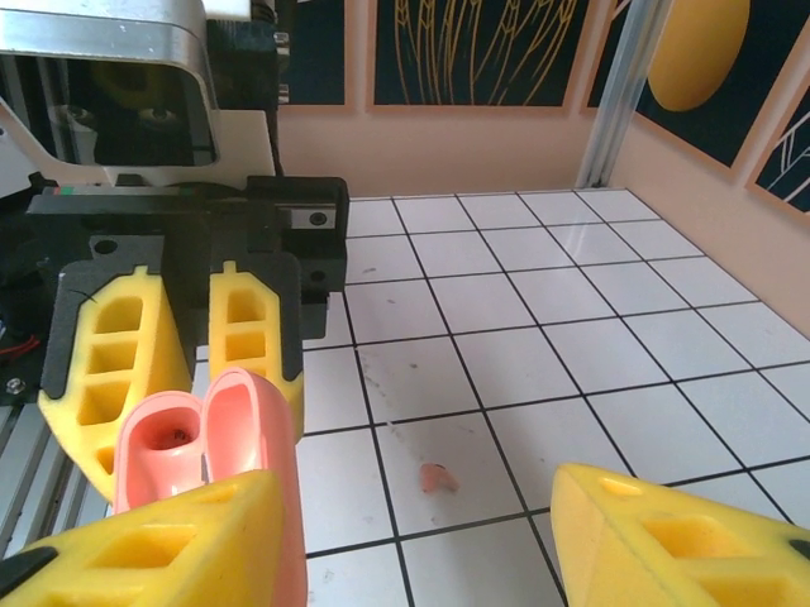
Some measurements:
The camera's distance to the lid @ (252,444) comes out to 105 millimeters.
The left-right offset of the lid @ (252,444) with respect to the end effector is 34 millimeters left.
